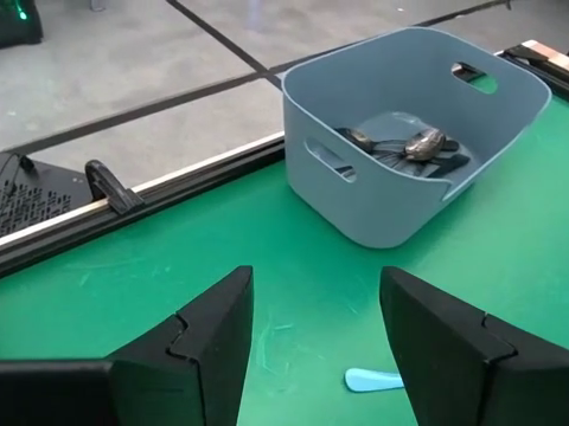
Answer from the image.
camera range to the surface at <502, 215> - 438 mm
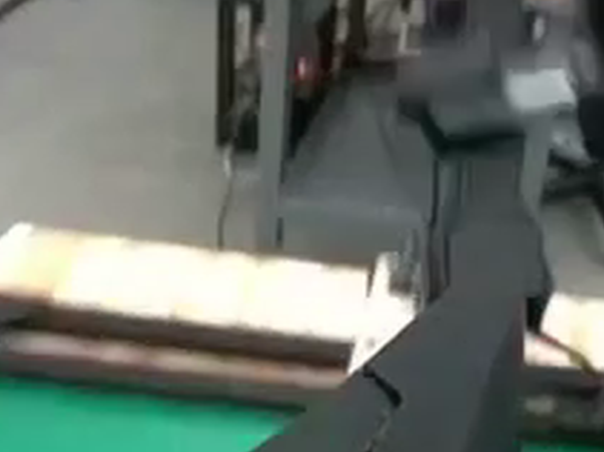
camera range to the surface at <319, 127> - 2405 mm
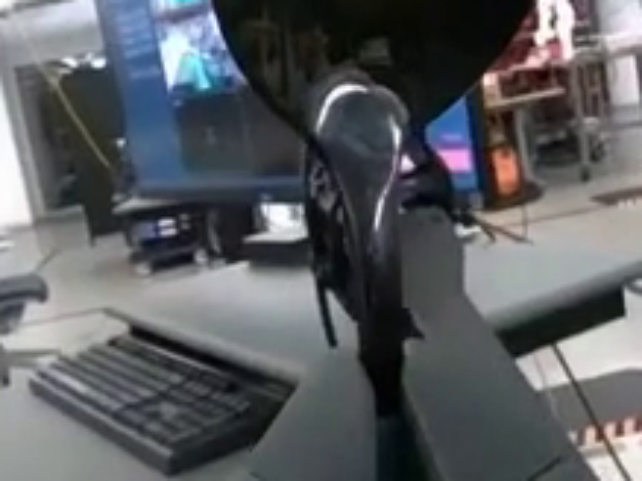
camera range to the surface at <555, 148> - 6556 mm
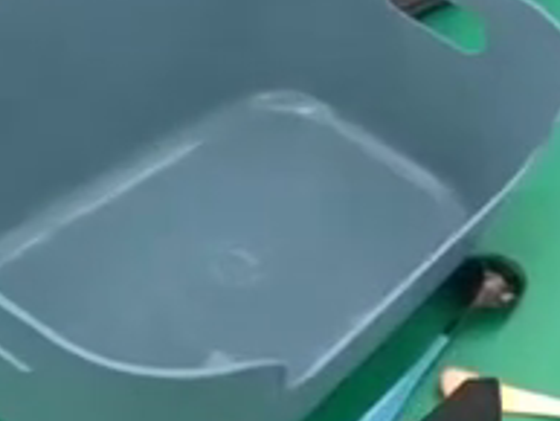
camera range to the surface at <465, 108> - 466 mm
